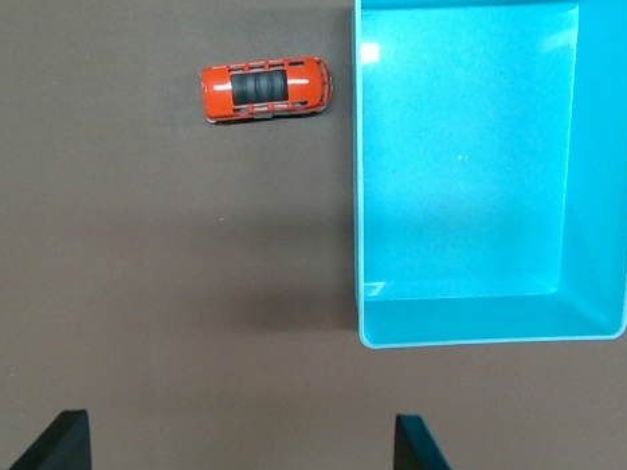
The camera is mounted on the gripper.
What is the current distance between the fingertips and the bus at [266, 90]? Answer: 14.1 inches.
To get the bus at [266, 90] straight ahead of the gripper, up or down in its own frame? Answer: Up.
